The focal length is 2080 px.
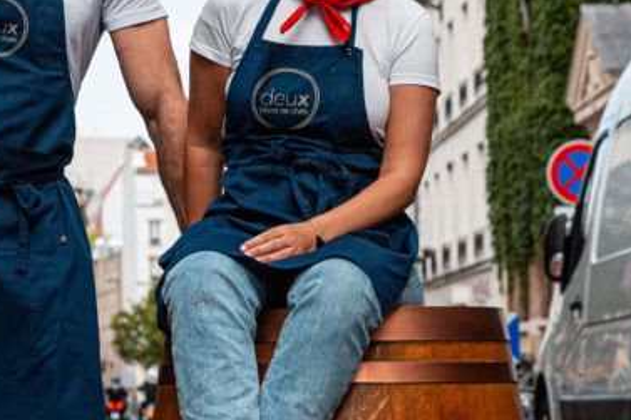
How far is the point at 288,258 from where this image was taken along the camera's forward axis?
164 inches

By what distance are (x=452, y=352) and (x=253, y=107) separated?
0.67m

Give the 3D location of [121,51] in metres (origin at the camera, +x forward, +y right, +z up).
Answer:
(4.68, -0.44, 0.36)

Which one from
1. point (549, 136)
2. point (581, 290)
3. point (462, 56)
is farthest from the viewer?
point (462, 56)

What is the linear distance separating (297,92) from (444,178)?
172 feet

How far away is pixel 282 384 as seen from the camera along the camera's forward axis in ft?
13.2

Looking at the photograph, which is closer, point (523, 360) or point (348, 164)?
point (348, 164)

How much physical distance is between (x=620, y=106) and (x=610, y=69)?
18.2 metres

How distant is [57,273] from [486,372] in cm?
95

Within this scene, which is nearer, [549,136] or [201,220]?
[201,220]

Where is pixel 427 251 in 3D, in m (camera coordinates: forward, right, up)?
(53.88, 2.89, -1.08)

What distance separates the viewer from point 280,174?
4.34 metres

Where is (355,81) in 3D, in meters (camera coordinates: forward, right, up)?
(4.41, 0.08, 0.27)

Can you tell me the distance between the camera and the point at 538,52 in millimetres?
38432

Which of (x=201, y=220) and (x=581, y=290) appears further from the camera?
(x=581, y=290)

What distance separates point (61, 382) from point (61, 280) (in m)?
0.22

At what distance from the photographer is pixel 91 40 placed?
4633 millimetres

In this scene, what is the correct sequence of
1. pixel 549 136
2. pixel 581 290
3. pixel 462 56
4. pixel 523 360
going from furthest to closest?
pixel 462 56, pixel 549 136, pixel 523 360, pixel 581 290

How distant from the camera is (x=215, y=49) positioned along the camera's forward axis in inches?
177

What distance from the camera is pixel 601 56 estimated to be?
99.9 ft

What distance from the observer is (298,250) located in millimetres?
4171

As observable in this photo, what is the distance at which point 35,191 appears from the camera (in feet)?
14.6

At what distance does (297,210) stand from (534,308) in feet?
121
